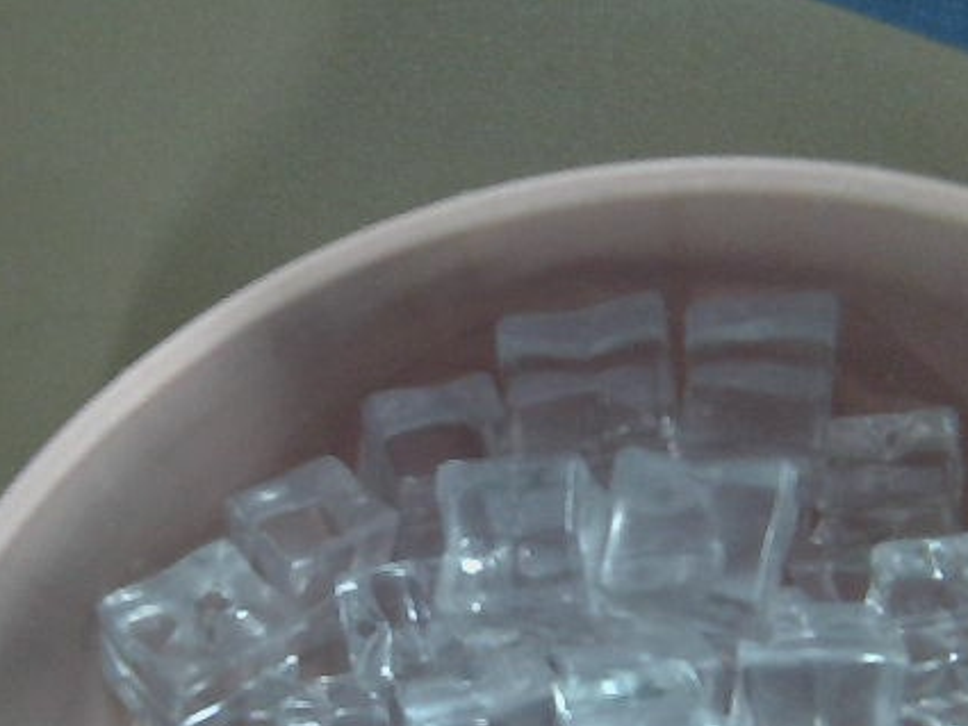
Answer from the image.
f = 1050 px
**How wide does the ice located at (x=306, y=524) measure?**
About 2.1 cm.

